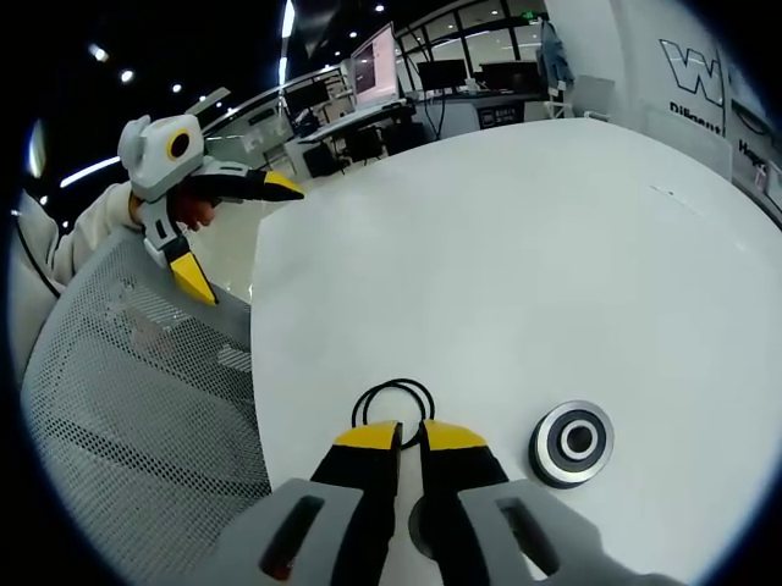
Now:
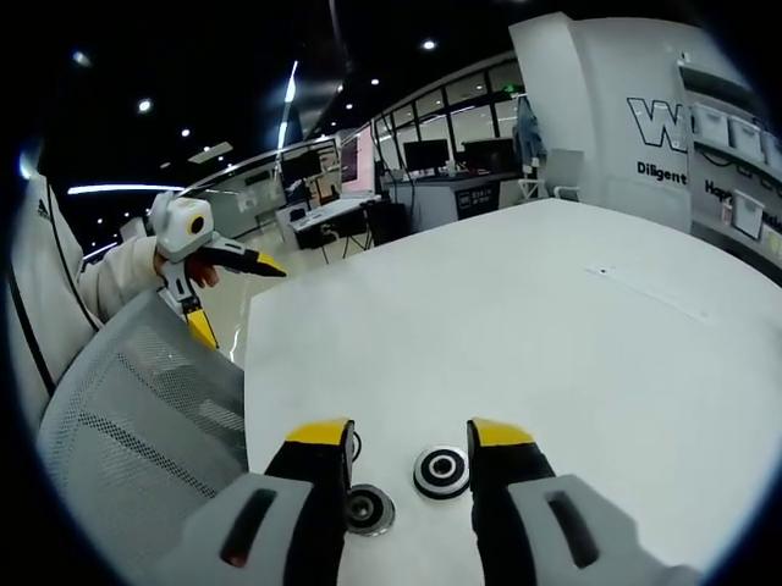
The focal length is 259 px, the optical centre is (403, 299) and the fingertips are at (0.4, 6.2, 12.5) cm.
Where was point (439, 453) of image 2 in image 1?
[575, 417]
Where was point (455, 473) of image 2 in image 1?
[594, 450]
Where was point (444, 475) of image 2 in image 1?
[579, 454]
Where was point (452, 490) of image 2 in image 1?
[582, 478]
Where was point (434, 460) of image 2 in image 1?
[567, 429]
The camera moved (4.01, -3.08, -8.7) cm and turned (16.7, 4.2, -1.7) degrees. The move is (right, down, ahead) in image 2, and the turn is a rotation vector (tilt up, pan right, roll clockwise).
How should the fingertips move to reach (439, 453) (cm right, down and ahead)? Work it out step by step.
Same point in image 1: (575, 417)
Lens distortion: too large to triangulate
Depth ≈ 16.5 cm
Right of the camera ≈ 2.6 cm
Down from the camera ≈ 11.3 cm
Offset = (right, down, depth) - fingertips = (2.6, 11.3, 16.5) - (0.4, 6.2, 12.5) = (2.2, 5.1, 4.0) cm
Between the fingers? no
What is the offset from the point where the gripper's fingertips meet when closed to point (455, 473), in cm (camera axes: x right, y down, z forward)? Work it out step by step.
Same point in image 1: (594, 450)
Lens distortion: too large to triangulate
Depth ≈ 14.9 cm
Right of the camera ≈ 3.6 cm
Down from the camera ≈ 12.1 cm
Offset = (right, down, depth) - fingertips = (3.6, 12.1, 14.9) - (0.4, 6.2, 12.5) = (3.2, 5.9, 2.4) cm
Between the fingers? no
